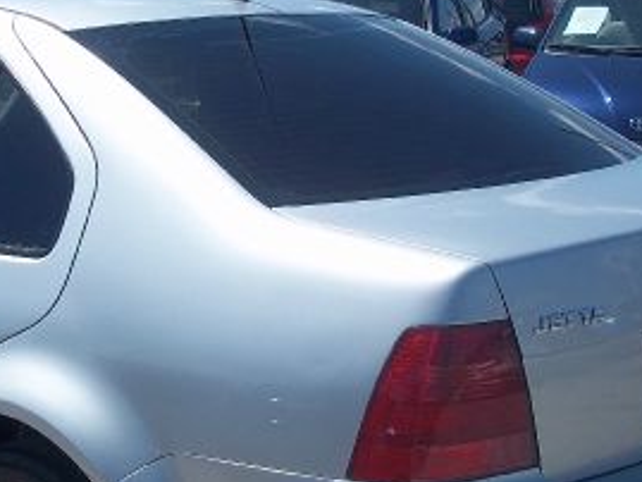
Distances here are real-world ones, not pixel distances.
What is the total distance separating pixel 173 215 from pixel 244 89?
58cm

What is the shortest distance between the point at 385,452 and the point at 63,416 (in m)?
0.68

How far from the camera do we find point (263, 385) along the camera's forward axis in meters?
2.88

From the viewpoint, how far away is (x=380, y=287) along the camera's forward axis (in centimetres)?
286

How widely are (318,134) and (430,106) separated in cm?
44

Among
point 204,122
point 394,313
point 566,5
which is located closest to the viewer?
point 394,313

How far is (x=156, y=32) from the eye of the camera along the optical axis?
377 centimetres

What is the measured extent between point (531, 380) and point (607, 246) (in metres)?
0.35

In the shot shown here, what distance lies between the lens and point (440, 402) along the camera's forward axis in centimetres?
281

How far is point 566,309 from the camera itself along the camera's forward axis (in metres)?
2.96

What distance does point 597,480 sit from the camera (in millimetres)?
3008

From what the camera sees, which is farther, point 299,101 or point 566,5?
point 566,5

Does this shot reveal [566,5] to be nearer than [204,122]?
No

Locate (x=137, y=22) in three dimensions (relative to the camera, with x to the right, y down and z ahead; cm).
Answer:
(-43, -52, 380)

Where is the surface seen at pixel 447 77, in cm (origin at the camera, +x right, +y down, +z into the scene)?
(31, -41, 408)

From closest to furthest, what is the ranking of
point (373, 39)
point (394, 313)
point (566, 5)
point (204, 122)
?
point (394, 313)
point (204, 122)
point (373, 39)
point (566, 5)

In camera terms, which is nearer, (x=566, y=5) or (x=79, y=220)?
(x=79, y=220)

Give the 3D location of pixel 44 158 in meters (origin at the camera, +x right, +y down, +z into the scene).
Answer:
(-0.59, -0.18, 3.43)

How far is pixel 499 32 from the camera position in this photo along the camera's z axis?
1415cm

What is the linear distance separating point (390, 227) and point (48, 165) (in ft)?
2.60

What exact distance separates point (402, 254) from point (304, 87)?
908mm

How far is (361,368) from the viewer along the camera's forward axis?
111 inches

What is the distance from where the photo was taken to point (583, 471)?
2.99 metres
